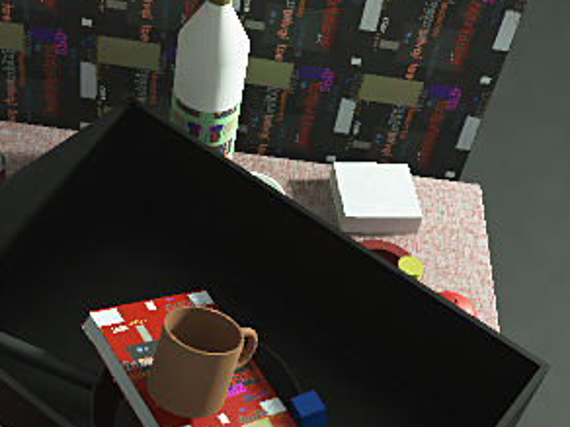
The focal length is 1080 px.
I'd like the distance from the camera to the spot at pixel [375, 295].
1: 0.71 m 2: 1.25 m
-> 2
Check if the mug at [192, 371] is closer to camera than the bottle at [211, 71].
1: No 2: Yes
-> 2
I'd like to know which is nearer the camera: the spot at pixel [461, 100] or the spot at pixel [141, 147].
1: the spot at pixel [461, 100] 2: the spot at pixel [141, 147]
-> 2
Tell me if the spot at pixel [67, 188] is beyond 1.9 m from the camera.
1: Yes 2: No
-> 2
